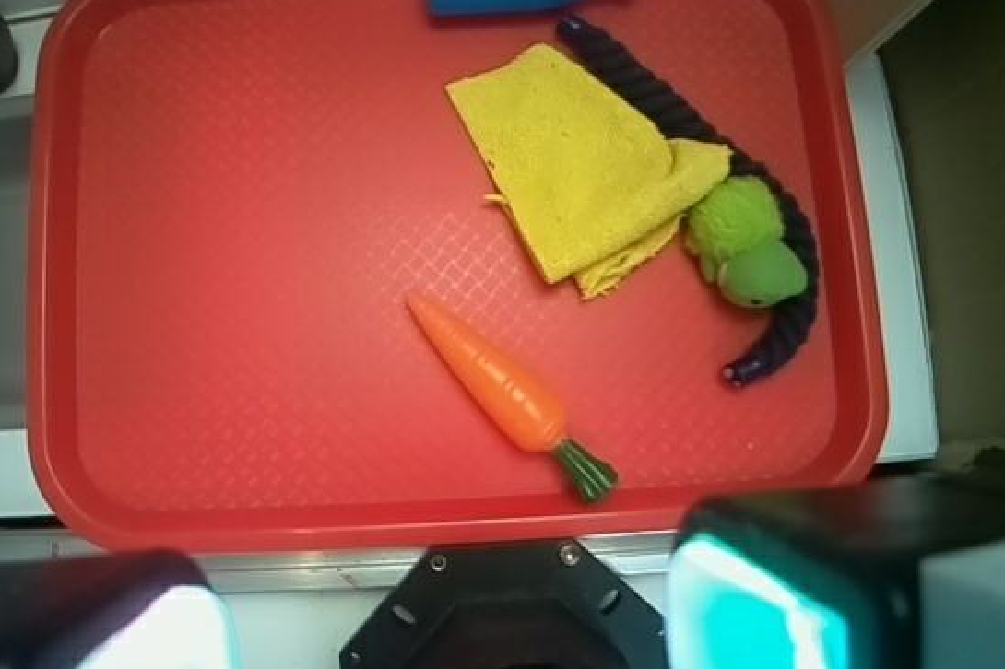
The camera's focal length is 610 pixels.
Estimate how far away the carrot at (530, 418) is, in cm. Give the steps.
Physical size ≈ 12.4 cm
Opposite edges: (408, 295), (607, 495)
Size in pixels = √((607 − 408)² + (495 − 295)²) = 282 px
Distance = focal length × physical size ÷ size in pixels = 610 × 12.4 ÷ 282 = 26.8 cm
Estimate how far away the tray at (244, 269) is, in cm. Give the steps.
Physical size ≈ 24.5 cm
Opposite edges: (433, 22), (466, 540)
Size in pixels = √((466 − 433)² + (540 − 22)²) = 519 px
Distance = focal length × physical size ÷ size in pixels = 610 × 24.5 ÷ 519 = 28.8 cm
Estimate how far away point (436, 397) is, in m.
0.276
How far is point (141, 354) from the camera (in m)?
0.277
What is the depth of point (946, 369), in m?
0.284
